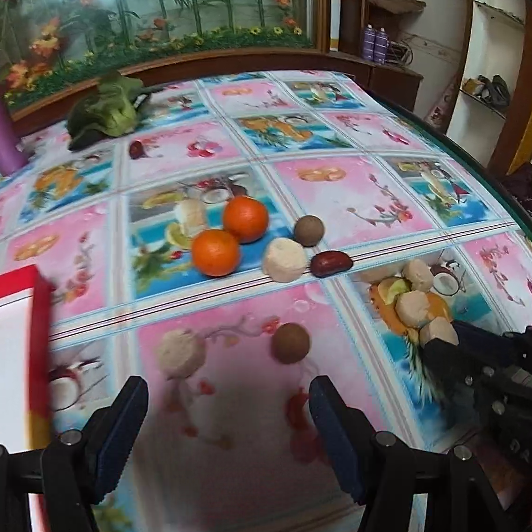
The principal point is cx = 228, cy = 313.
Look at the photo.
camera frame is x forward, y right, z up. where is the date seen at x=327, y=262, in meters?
(0.179, 0.066, 0.030)
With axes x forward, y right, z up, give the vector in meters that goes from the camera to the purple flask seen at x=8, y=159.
(0.325, -0.363, 0.247)
